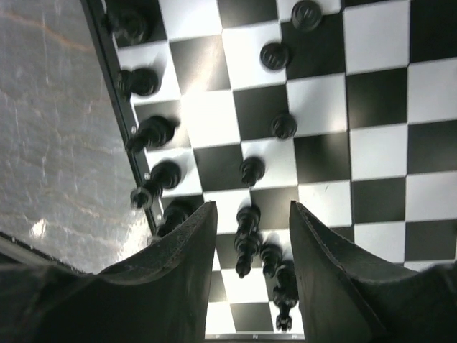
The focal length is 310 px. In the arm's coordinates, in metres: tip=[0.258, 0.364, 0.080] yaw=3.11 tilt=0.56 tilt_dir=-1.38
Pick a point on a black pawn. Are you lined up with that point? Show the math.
Black pawn: at (252, 168)
Spot straight below the gripper: (262, 178)
Error right in the picture ≈ -0.006 m
Error up in the picture ≈ 0.007 m
Picture right, in the arm's axes = (cos(yaw), sin(yaw)) = (cos(3.11), sin(3.11)) = (-1.000, 0.032)
Picture up, in the arm's axes = (-sin(yaw), cos(yaw)) = (-0.032, -1.000)
Move = error right × picture right + error up × picture up = -0.006 × (-1.000, 0.032) + 0.007 × (-0.032, -1.000) = (0.006, -0.007) m
Goal = tip + move = (0.258, 0.364) + (0.006, -0.007) = (0.264, 0.357) m
Distance to move = √(0.006² + (-0.007)²) = 0.009 m
Lined up (within 0.02 m)? 0.009 < 0.02, so yes
